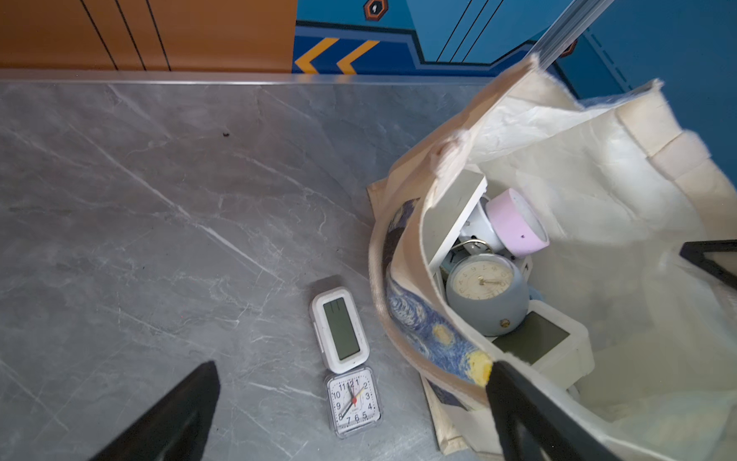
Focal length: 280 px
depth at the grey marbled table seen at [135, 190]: 14 inches
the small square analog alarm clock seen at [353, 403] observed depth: 13 inches
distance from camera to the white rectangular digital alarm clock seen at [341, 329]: 14 inches
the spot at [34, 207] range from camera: 12 inches
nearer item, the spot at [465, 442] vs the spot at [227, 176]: the spot at [465, 442]
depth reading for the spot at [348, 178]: 18 inches
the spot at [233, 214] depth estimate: 15 inches
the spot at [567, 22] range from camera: 24 inches
